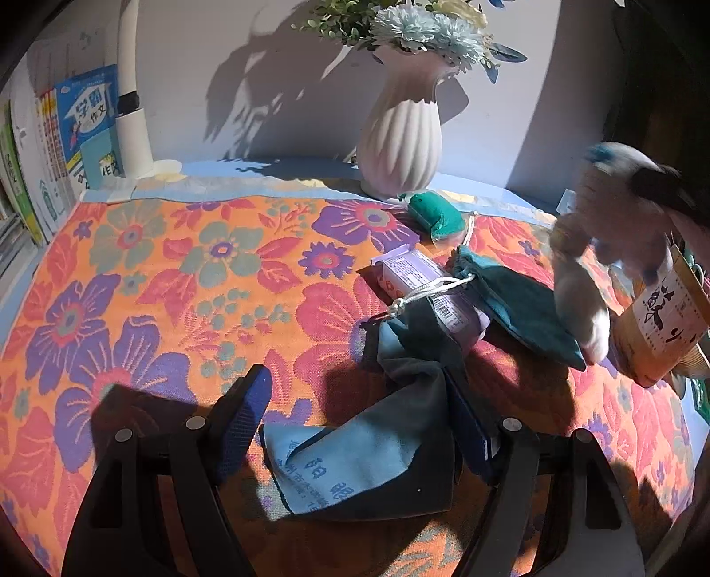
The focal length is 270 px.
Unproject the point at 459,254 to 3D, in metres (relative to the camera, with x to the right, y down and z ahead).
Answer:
(0.088, -0.034, 0.209)

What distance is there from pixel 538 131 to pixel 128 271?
0.587 meters

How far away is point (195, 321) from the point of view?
0.485ft

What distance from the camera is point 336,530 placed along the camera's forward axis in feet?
0.279

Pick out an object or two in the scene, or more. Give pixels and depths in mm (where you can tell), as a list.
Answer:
- lilac tissue packet (409, 272): 170 mm
- teal drawstring pouch (510, 306): 163 mm
- lamp (133, 120)
- brown paper bag (666, 320)

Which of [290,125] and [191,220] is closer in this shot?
[191,220]

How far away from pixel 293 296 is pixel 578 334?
0.659 ft

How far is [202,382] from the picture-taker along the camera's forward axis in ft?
0.403

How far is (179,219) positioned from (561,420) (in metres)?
0.351

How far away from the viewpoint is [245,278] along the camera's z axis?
0.581 feet

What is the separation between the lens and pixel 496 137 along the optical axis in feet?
1.125

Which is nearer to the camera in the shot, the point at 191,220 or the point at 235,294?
the point at 235,294

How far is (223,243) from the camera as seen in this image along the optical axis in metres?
0.199

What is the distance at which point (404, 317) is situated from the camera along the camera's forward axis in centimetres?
14.5

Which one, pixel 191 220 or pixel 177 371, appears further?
pixel 191 220

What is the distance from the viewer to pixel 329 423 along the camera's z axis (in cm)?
12.1

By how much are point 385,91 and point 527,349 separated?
26.3 centimetres

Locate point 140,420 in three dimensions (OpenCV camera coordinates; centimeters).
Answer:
(-11.1, 6.5, 10.0)
